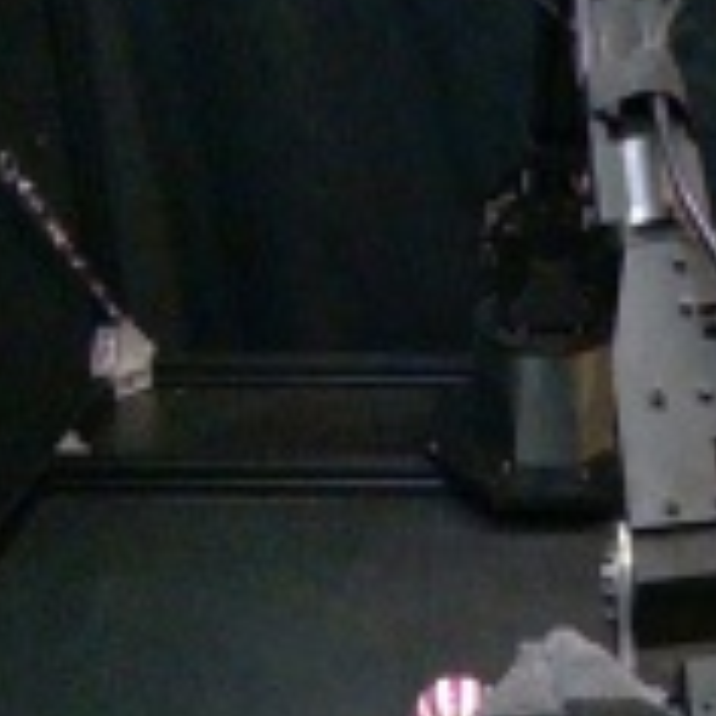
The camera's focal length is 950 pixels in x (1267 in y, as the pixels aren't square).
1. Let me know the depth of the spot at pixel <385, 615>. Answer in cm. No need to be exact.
Approx. 73 centimetres.
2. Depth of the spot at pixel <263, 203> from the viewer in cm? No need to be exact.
Approx. 112 centimetres.
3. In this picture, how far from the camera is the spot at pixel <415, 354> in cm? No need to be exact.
Approx. 108 centimetres.
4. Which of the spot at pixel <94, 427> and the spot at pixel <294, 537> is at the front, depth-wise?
The spot at pixel <294, 537>.
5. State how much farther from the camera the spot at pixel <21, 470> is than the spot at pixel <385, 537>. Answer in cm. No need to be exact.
Approx. 14 centimetres.
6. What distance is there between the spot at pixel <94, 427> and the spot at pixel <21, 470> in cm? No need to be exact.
Approx. 12 centimetres.
